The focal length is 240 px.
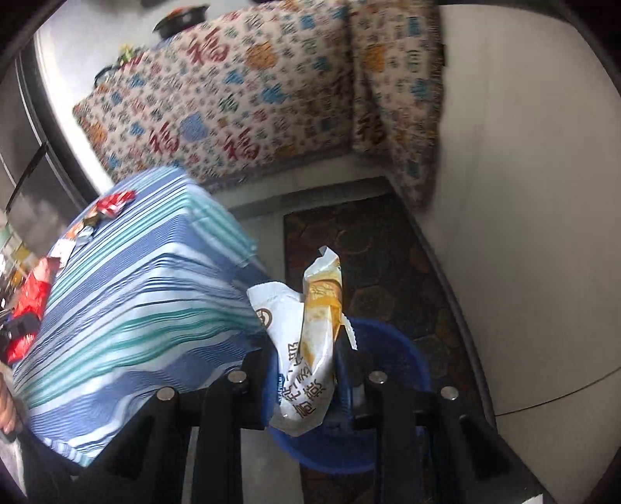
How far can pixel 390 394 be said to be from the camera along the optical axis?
0.225 ft

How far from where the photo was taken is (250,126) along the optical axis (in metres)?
0.639

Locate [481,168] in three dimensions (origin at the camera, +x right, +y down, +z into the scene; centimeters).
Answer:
(31.0, -17.6, 30.8)

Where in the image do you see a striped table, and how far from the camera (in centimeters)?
[136,302], 21.4 centimeters

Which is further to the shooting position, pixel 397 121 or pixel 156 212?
pixel 397 121

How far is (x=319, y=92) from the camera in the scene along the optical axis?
1.864 feet

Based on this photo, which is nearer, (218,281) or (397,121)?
(218,281)

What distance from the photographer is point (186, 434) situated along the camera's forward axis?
0.185ft

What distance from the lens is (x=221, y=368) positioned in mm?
339

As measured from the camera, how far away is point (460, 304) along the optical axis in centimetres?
49.7

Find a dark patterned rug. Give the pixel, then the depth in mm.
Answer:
(388, 271), 723 mm

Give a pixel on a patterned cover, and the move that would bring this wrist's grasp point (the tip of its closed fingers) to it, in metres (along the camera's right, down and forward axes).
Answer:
[233, 97], offset (-0.216, -0.544, 0.423)

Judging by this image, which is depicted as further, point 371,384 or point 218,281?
point 218,281

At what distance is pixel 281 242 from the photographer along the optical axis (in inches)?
34.65

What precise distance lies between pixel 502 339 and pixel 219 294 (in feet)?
1.724

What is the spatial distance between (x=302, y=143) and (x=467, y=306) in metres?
0.680

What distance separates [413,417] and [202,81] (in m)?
0.799

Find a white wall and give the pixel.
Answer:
[524, 233]

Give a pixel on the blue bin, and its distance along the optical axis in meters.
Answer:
(392,349), 0.382 meters

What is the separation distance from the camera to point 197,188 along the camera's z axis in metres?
0.371

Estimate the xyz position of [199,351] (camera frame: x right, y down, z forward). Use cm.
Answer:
(-15.0, 11.6, 29.7)

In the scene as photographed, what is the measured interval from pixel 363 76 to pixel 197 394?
0.729 meters
